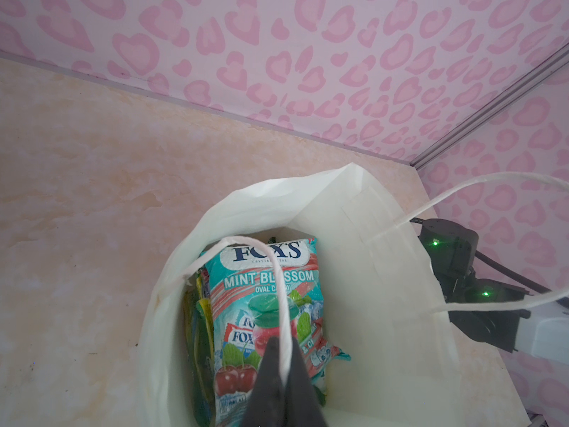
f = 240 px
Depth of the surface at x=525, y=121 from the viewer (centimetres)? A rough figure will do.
About 67 cm from the camera.
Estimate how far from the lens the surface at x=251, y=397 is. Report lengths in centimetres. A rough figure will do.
Estimated at 6 cm.
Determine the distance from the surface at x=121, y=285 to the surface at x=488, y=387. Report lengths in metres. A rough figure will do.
Best guess: 0.79 m.
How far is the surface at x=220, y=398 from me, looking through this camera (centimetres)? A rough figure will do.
The depth is 16 cm.
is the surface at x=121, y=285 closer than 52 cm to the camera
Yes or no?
Yes.
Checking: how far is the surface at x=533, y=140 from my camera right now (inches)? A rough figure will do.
About 26 in.
